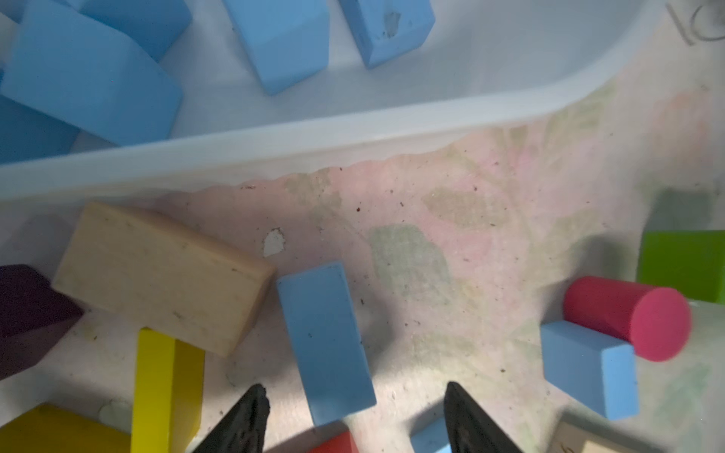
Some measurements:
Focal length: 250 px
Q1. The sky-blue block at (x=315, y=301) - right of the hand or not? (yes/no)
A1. no

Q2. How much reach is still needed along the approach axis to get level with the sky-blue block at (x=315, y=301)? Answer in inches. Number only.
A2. 0.7

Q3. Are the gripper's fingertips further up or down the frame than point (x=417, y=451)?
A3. up

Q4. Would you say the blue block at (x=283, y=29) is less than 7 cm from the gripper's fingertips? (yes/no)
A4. no

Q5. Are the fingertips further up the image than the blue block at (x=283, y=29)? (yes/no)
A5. no

